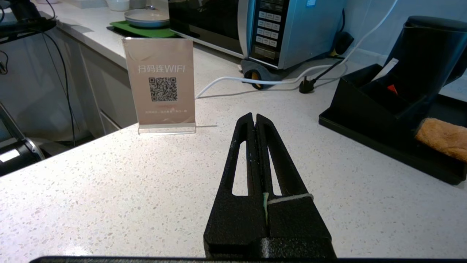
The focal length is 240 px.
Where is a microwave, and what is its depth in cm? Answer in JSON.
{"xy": [276, 33], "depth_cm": 57.5}
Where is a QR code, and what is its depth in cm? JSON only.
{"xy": [162, 85], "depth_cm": 38.6}
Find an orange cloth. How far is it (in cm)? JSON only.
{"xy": [443, 135], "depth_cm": 40.1}
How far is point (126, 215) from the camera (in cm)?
28.8
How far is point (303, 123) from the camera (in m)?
0.477
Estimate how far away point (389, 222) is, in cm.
30.8
